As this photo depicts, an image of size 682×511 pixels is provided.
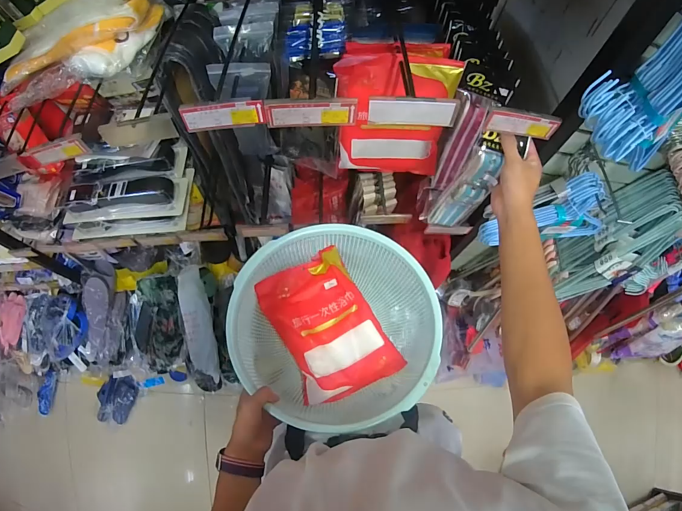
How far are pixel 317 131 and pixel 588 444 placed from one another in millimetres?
572

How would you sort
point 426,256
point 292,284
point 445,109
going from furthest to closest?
point 426,256, point 292,284, point 445,109

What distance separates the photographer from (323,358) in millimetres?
565

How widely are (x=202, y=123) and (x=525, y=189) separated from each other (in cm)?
39.9

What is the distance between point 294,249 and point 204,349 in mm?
661

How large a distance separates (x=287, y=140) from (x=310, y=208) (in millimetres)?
185

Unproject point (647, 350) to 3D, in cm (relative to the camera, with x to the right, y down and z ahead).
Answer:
(116.0, 32.6, 100.3)

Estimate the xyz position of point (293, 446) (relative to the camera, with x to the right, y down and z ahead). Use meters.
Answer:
(-0.068, 0.268, 0.469)

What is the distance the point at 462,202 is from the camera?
1.839 feet

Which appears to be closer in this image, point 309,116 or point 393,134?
point 309,116

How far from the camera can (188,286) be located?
108.5 cm

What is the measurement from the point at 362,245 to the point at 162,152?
425mm

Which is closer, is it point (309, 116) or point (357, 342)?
point (309, 116)

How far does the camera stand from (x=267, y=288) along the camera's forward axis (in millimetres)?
624

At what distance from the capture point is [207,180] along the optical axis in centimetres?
77.2

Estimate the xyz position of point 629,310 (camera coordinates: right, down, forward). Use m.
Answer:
(1.070, 0.174, 1.052)

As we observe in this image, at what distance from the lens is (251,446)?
44.7cm

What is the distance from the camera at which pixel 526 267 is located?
1.366 ft

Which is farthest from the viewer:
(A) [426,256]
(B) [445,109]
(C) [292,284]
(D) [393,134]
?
(A) [426,256]

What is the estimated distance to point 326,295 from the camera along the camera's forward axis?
60.8 cm

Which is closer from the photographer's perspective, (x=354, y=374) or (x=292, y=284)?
(x=354, y=374)

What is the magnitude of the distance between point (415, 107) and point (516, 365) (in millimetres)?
318

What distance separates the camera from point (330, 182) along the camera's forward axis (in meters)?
0.787
